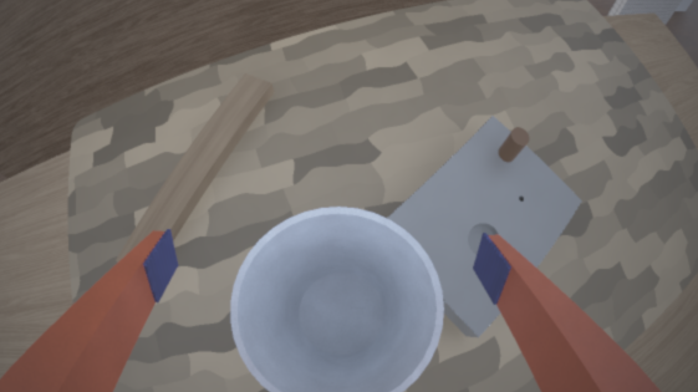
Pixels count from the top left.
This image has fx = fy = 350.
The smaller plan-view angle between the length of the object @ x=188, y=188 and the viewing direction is 28°.
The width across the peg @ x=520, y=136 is 1.3 cm.
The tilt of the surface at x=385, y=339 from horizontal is 81°.
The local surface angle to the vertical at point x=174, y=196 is 90°.
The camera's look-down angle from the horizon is 70°.
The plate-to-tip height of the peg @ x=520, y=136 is 2.4 cm.
